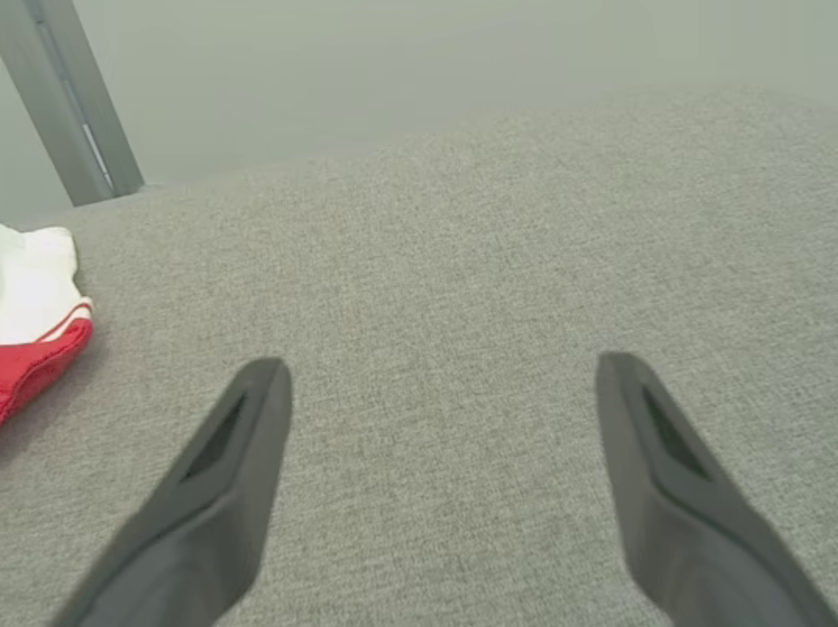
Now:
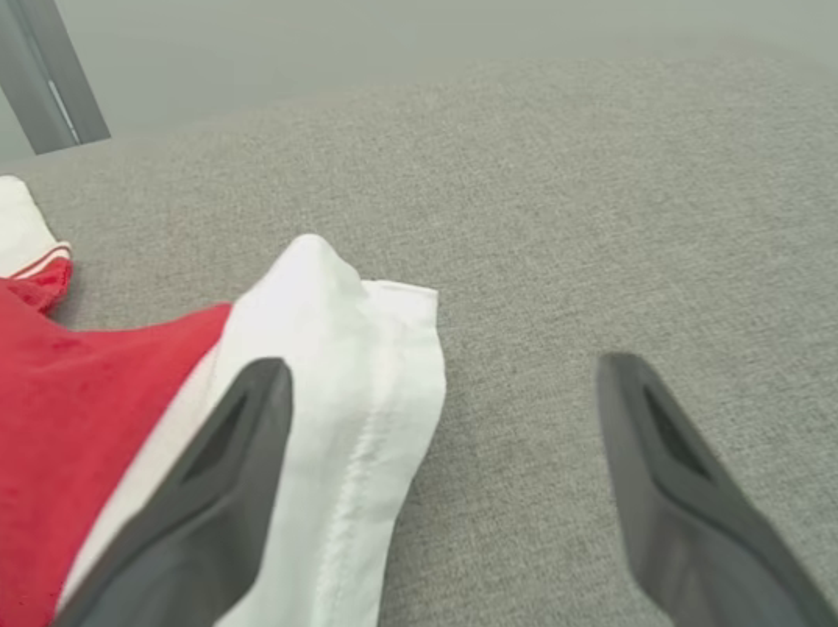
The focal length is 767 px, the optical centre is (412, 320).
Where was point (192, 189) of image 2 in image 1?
[231, 247]
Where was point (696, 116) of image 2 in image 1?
[731, 176]
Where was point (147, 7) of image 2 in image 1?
[181, 57]
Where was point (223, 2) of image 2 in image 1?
[256, 52]
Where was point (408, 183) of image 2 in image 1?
[444, 243]
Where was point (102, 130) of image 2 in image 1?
[138, 181]
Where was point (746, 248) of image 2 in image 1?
[787, 316]
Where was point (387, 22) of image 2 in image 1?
[416, 71]
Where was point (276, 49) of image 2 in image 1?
[307, 97]
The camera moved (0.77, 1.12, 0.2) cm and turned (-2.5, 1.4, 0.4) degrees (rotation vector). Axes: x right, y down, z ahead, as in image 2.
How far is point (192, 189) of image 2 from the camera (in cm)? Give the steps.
In image 1: (231, 247)
Lens distortion: small
Without the rotation = (231, 247) rotated by (2.5, -1.4, -0.4) degrees = (209, 214)
Disparity in y = 214 - 189 = 25 px
Pixels from centre = 214 - 320 = -106 px
Depth = (focal length * move down - pixels from centre * move ahead) / disparity = (767 * 1.12 - (-106) * 0.2) / 25 = (859.04 - (-21.2)) / 25 = 880.24 / 25 = 35.2 cm
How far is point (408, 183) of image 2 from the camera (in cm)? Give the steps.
In image 1: (444, 243)
Lens distortion: small
Without the rotation = (444, 243) rotated by (2.5, -1.4, -0.4) degrees = (425, 209)
Disparity in y = 209 - 183 = 26 px
Pixels from centre = 209 - 320 = -111 px
Depth = (focal length * move down - pixels from centre * move ahead) / disparity = (767 * 1.12 - (-111) * 0.2) / 26 = (859.04 - (-22.2)) / 26 = 881.24 / 26 = 33.9 cm
